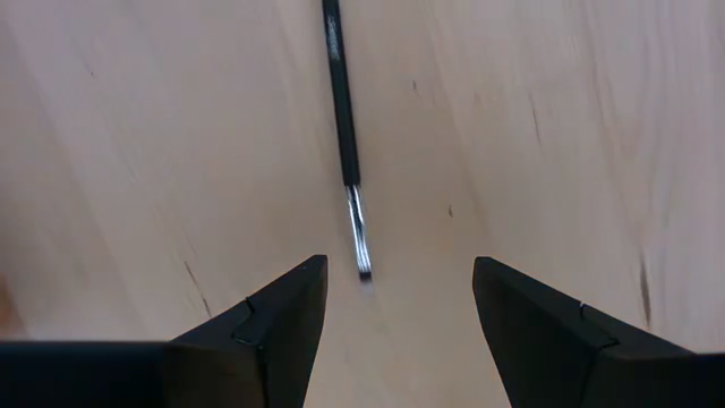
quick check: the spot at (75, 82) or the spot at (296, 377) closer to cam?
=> The spot at (296, 377), it seems.
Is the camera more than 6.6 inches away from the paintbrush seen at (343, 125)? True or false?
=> false
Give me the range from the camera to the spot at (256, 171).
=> Approximately 5.3 inches.
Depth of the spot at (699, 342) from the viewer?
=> About 5.5 inches.
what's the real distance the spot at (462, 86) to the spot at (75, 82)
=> Around 5.5 inches, point to point.
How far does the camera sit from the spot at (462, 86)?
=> I'd say 5.0 inches.
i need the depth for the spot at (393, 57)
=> 5.0 inches or so.
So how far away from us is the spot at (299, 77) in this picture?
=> I'd say 5.1 inches.
